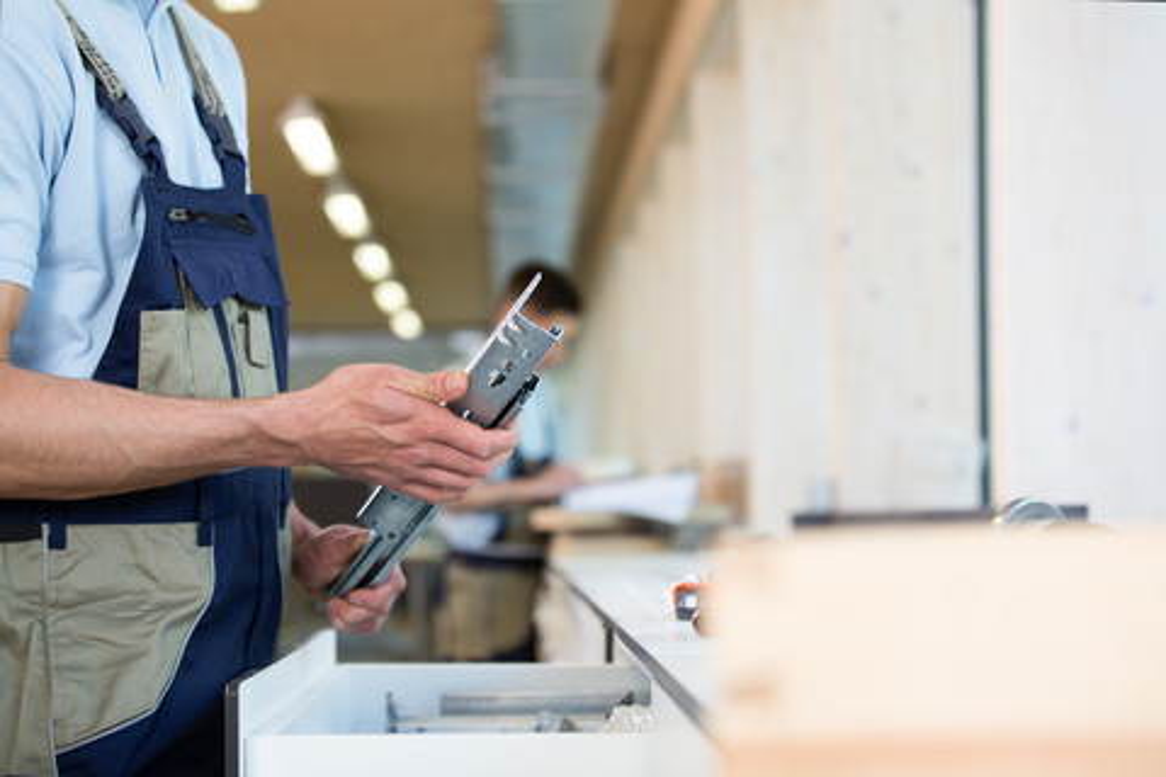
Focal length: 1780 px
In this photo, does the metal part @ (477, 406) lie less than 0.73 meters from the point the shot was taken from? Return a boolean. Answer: False
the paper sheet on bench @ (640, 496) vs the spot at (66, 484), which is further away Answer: The paper sheet on bench @ (640, 496).
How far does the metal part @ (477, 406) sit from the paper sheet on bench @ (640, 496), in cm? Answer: Roughly 176 centimeters.
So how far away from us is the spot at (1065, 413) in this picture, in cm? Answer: Roughly 214 centimeters.
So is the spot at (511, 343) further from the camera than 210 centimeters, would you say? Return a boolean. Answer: False
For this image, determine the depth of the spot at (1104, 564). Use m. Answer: Roughly 1.33 meters.
